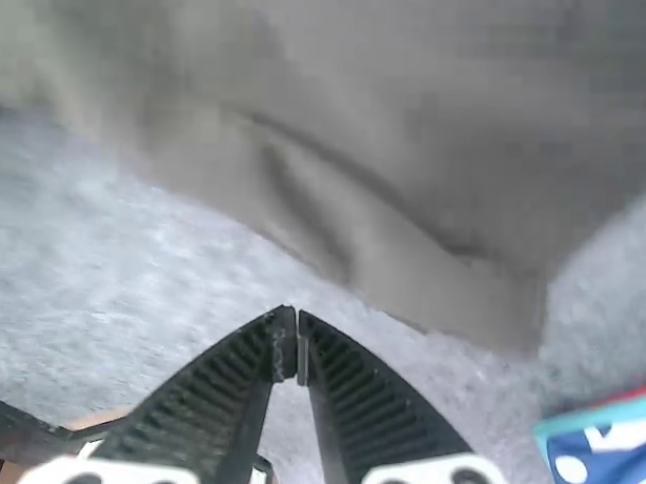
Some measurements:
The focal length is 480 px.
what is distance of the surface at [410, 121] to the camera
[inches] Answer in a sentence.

The estimated depth of the surface at [410, 121] from the camera is 6.7 inches.

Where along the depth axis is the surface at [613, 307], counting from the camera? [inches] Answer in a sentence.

The depth of the surface at [613, 307] is 8.0 inches.

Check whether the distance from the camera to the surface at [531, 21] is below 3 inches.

no

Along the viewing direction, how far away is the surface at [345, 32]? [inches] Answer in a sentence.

The surface at [345, 32] sits 6.2 inches from the camera.

